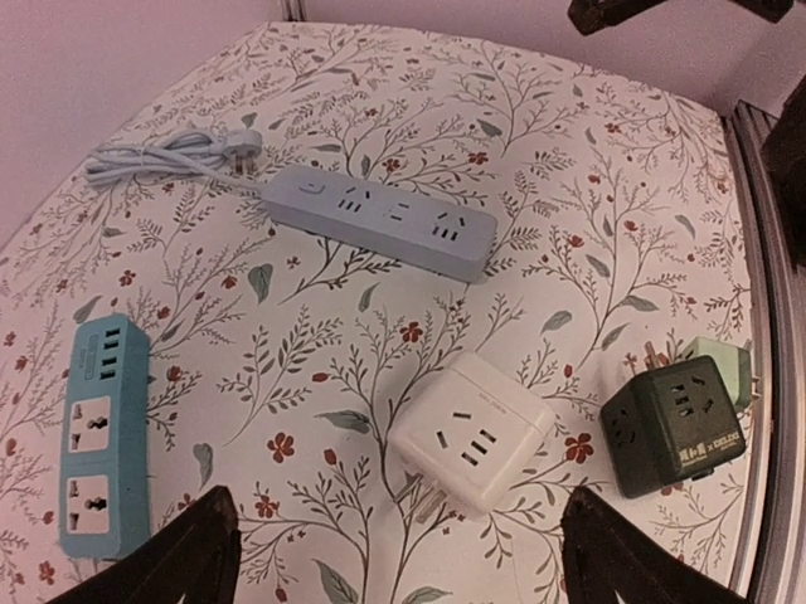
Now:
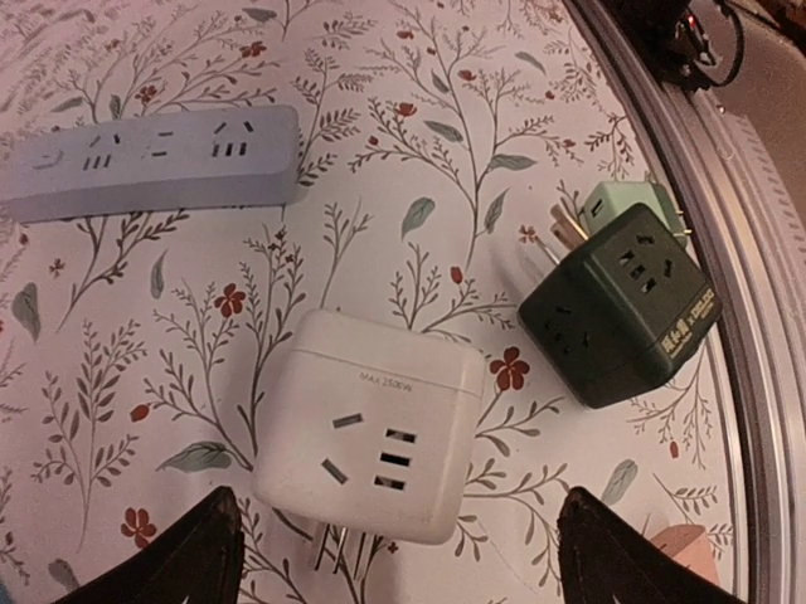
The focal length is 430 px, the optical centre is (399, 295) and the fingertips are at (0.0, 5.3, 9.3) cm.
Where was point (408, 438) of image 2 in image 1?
[491, 439]
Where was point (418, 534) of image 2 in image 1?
[473, 498]
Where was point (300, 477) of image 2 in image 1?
[421, 434]
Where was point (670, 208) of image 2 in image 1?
[747, 371]
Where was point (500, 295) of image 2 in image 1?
[593, 395]
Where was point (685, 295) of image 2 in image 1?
[714, 428]
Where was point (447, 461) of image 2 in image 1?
[507, 463]
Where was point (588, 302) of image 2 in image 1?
[640, 409]
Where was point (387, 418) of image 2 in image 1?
[484, 423]
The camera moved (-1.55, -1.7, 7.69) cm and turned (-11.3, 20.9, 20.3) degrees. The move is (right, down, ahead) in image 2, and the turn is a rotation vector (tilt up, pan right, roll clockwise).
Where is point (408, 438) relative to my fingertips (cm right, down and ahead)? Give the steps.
Match in image 1: (491, 439)
Lens distortion: small
Corrected for the turn = (491, 439) rotated by (11.3, -20.9, -20.3) degrees = (362, 337)
Disparity in y = 337 − 438 = -101 px
Pixels from centre = 337 − 295 = 42 px
Depth = (focal length × move down − pixels from centre × move ahead) / disparity = (430 × (-1.7) − 42 × 7.69) / (-101) = (-731 − 322.98) / (-101) = -1053.98 / (-101) = 10.4 cm
Right of the camera = (x − centre x) × depth / focal length = (408 − 399) × 10.4 / 430 = 0.2 cm
Down from the camera = (y − centre y) × depth / focal length = (438 − 295) × 10.4 / 430 = 3.5 cm
From the fingertips = (right, down, depth) − fingertips = (0.2, 3.5, 10.4) − (0.0, 5.3, 9.3) = (0.2, -1.8, 1.1) cm
Between the fingers? no
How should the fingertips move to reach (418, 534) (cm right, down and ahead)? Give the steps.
Match in image 1: (473, 498)
Lens distortion: large, but it has little effect on this depth
Corrected for the turn = (473, 498) rotated by (11.3, -20.9, -20.3) degrees = (364, 392)
Disparity in y = 392 − 534 = -142 px
Pixels from centre = 392 − 295 = 97 px
Depth = (focal length × move down − pixels from centre × move ahead) / disparity = (430 × (-1.7) − 97 × 7.69) / (-142) = (-731 − 745.93) / (-142) = -1476.93 / (-142) = 10.4 cm
Right of the camera ≈ 0.5 cm
Down from the camera ≈ 6.5 cm
From the fingertips = (right, down, depth) − fingertips = (0.5, 6.5, 10.4) − (0.0, 5.3, 9.3) = (0.5, 1.2, 1.1) cm
Between the fingers? maybe
